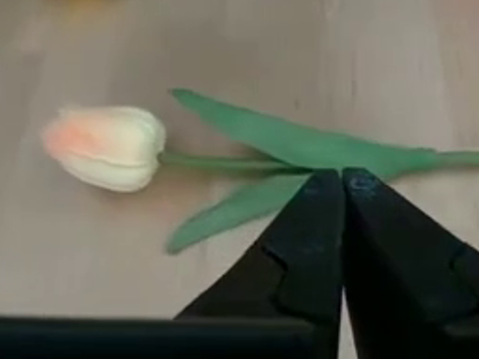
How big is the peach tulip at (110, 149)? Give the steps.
Physical size ≈ 4.7 cm
Endpoints: (43, 149), (163, 149)
Size in the image = 163 - 43 = 120 px
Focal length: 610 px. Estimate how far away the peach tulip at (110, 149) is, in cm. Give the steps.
Distance from the camera = focal length * physical size / size in the image = 610 * 4.7 / 120 = 23.9 cm
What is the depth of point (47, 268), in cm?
23.6
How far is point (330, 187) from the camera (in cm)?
9.5
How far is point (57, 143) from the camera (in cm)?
23.5
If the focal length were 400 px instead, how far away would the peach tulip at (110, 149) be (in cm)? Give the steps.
Distance from the camera = focal length * physical size / size in the image = 400 * 4.7 / 120 = 15.7 cm
